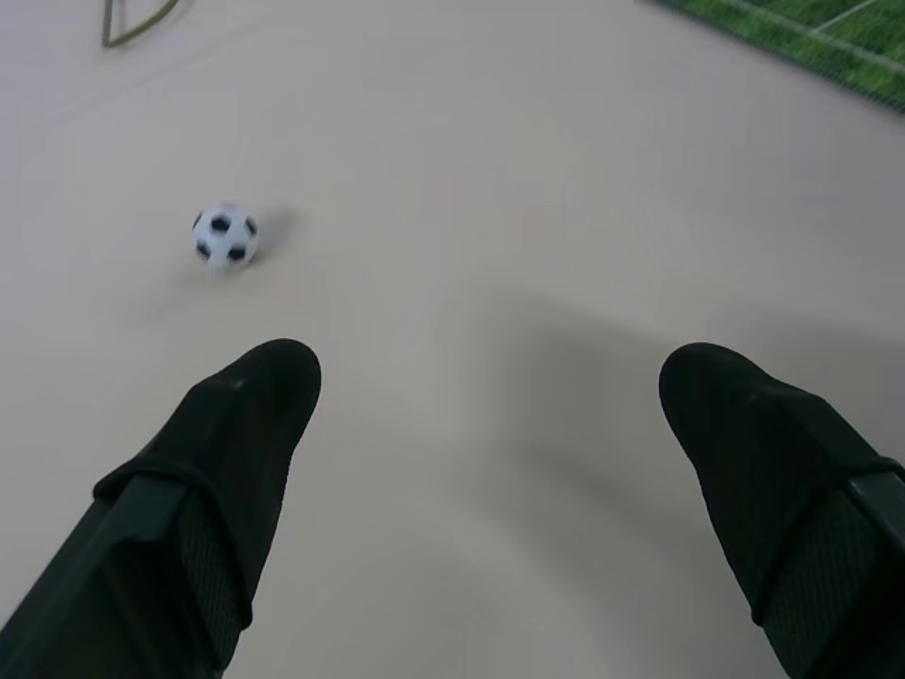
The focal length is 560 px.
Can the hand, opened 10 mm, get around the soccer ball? No.
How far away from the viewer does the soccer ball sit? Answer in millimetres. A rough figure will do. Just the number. 214
